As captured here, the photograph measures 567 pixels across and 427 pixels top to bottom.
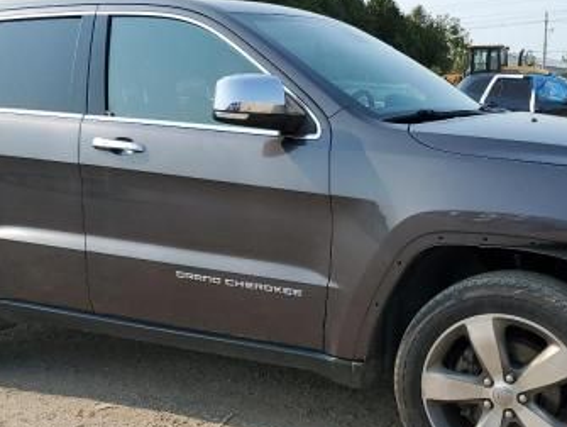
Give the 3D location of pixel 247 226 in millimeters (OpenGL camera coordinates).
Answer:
(-137, -50, -3626)

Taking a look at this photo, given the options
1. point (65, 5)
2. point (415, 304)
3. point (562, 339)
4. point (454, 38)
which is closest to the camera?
point (562, 339)

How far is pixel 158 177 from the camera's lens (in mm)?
3817

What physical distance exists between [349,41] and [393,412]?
171cm

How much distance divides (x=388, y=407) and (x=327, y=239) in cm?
115

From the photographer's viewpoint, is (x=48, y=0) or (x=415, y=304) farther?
(x=48, y=0)

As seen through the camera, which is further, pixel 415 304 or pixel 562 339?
pixel 415 304

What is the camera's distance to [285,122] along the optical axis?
3513mm

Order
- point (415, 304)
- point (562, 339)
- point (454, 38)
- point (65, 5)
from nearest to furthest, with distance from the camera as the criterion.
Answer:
point (562, 339) → point (415, 304) → point (65, 5) → point (454, 38)

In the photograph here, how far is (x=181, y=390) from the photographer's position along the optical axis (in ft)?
14.6

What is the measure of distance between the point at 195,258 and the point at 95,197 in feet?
1.84

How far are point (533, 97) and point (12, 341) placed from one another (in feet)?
43.9

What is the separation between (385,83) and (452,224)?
1039 millimetres

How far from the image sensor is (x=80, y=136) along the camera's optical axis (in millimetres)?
4034

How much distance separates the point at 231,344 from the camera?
3.76 m

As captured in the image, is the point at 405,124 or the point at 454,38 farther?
the point at 454,38

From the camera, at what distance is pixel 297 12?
4.44 m

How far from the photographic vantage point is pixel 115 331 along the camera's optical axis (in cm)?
408

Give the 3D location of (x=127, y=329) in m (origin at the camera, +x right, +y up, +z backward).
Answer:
(-0.68, -0.50, -4.04)

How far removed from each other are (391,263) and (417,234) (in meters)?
0.15

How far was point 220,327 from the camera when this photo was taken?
3.77m

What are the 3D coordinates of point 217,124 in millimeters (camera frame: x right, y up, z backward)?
(-260, 349, -3742)

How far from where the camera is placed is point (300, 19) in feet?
14.1
